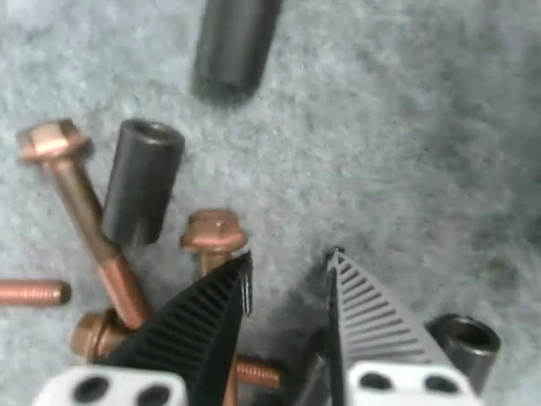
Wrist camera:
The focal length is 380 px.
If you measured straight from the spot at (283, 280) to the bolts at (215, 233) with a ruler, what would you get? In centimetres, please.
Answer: It's about 2.9 centimetres.
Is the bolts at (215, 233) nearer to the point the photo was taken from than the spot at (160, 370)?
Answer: No.
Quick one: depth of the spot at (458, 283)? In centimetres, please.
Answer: The spot at (458, 283) sits about 11.9 centimetres away.
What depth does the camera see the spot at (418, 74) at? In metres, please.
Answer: It's 0.100 metres away.
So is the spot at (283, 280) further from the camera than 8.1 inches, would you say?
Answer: No.
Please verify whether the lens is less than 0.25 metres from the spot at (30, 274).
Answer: Yes.
